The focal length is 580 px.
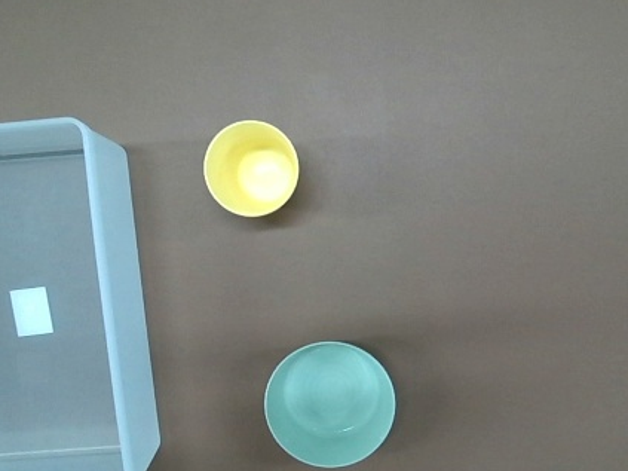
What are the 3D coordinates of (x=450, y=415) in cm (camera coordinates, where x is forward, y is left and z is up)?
(55.5, -13.6, -17.9)

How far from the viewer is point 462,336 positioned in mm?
550

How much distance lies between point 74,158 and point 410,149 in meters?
0.32

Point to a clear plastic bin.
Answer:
(126,300)

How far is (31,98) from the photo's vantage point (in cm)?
56.5

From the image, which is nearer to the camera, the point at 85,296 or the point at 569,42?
the point at 569,42

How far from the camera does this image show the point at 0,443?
22.93 inches

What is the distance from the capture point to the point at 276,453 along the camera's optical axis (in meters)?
0.57

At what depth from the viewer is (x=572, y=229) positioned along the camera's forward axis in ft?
1.77

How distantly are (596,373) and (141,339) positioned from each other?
44.3 cm

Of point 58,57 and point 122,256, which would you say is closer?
point 122,256

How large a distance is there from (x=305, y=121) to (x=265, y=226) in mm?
106

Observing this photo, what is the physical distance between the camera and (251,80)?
0.55 meters

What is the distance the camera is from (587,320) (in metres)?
0.54

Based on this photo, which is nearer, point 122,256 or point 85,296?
point 122,256

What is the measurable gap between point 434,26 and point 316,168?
6.70 inches

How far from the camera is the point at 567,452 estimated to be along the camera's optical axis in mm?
549

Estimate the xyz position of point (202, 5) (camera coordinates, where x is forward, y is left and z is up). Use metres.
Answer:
(0.551, 0.102, 0.211)
